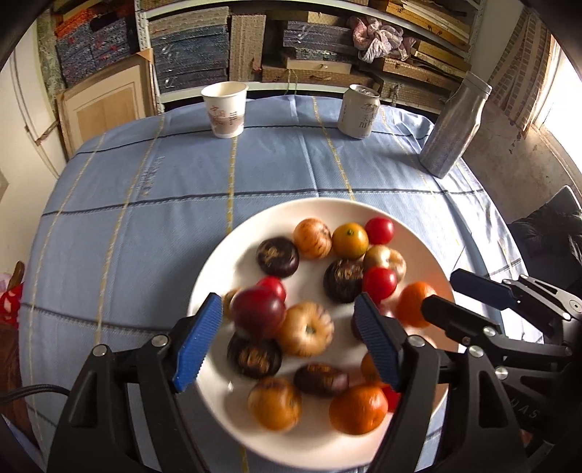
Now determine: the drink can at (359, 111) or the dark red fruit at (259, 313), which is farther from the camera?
The drink can
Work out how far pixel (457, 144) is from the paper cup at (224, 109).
Approx. 0.390 m
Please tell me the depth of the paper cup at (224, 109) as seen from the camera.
Approx. 0.287 m
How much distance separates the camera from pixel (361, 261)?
Approx. 0.205 m
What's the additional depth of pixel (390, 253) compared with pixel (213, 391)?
Approx. 0.070 m
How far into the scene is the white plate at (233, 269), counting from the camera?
Approx. 0.198 m
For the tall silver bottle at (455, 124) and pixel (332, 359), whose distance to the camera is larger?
The tall silver bottle at (455, 124)
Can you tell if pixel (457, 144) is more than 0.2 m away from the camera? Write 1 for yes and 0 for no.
1
